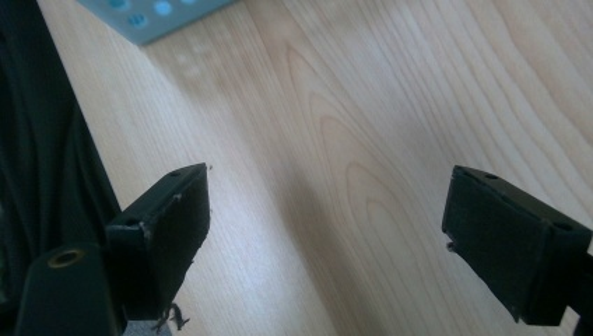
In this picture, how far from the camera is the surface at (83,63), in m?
0.184 m.
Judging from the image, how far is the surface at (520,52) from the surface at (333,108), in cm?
10.7 cm.
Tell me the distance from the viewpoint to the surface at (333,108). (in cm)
16.9 cm.
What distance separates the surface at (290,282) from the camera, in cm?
16.0 cm.
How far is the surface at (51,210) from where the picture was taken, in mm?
219 mm.
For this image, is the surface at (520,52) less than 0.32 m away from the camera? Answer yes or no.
Yes.
